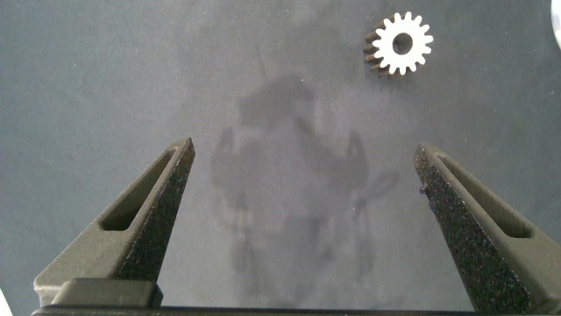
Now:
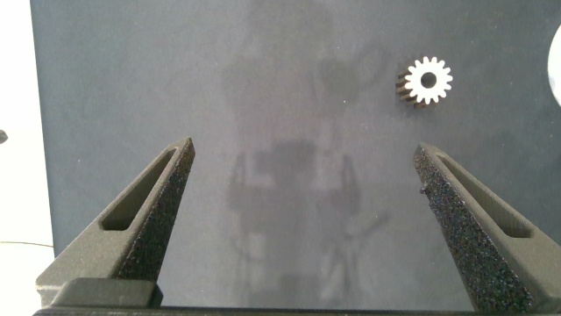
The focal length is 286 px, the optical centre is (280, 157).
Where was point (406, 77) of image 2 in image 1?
[374, 43]
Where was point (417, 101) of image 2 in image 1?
[390, 72]
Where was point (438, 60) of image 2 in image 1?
[413, 15]
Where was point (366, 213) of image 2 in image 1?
[342, 206]
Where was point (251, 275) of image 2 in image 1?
[223, 284]
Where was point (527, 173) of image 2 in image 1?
[523, 140]
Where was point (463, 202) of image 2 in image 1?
on the gripper
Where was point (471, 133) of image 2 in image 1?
[457, 101]
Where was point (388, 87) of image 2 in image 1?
[355, 55]
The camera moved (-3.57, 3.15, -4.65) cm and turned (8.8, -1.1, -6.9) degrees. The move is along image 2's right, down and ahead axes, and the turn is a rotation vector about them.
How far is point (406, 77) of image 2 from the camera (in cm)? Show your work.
Same point in image 1: (374, 43)
Lens distortion: small
With the camera's turn undone = (374, 43) rotated by (-8.8, 1.1, 6.9) degrees = (386, 102)
Shift in y = 102 - 77 = 25 px
Pixels from centre = 102 - 157 = -55 px
Depth = (focal length · move down - pixels from centre · move ahead) / shift = (286 · 3.15 - (-55) · (-4.65)) / 25 = (900.9 - 255.75) / 25 = 645.15 / 25 = 25.8 cm
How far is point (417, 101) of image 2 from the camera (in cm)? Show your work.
Same point in image 1: (390, 72)
Lens distortion: small
With the camera's turn undone = (390, 72) rotated by (-8.8, 1.1, 6.9) degrees = (400, 131)
Shift in y = 131 - 101 = 30 px
Pixels from centre = 131 - 157 = -26 px
Depth = (focal length · move down - pixels from centre · move ahead) / shift = (286 · 3.15 - (-26) · (-4.65)) / 30 = (900.9 - 120.9) / 30 = 780 / 30 = 26.0 cm
